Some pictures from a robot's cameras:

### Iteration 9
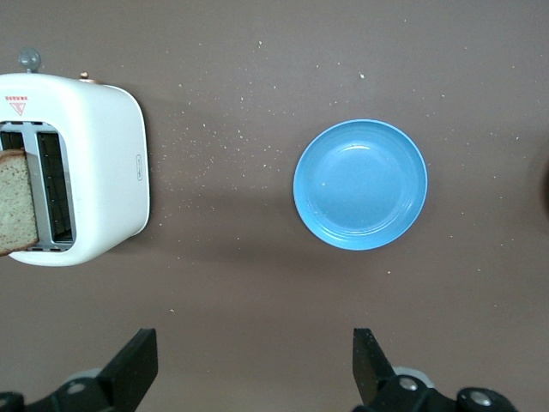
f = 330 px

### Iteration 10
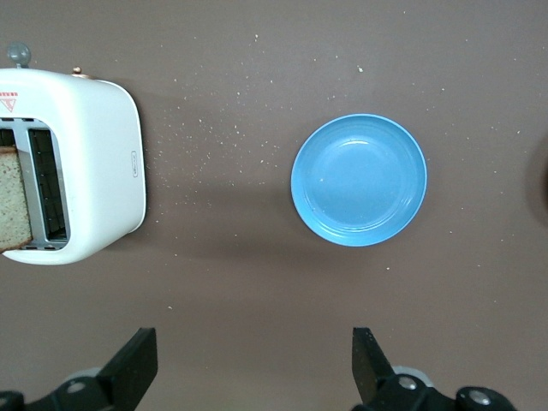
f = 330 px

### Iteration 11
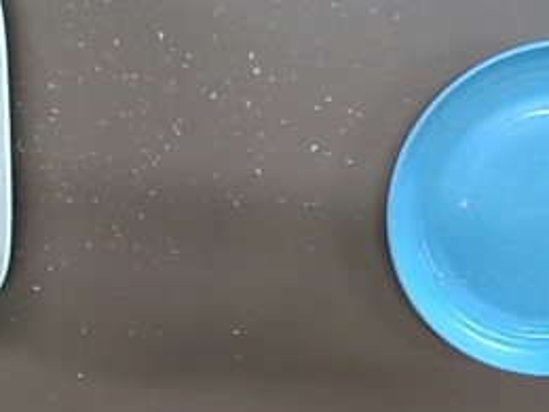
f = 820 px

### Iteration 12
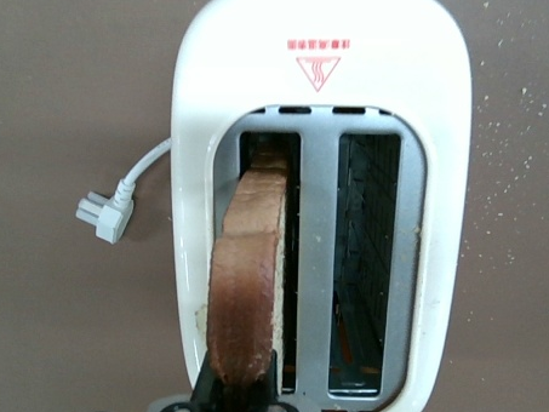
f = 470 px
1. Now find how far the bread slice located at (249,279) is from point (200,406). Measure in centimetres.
3.6 centimetres
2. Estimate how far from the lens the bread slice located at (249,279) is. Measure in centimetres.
13.5 centimetres
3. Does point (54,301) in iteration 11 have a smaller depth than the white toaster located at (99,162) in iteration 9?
nope
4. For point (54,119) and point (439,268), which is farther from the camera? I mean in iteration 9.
point (439,268)
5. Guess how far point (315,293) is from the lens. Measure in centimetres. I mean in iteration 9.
56.6 centimetres
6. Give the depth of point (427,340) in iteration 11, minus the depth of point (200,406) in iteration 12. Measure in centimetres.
39.2 centimetres
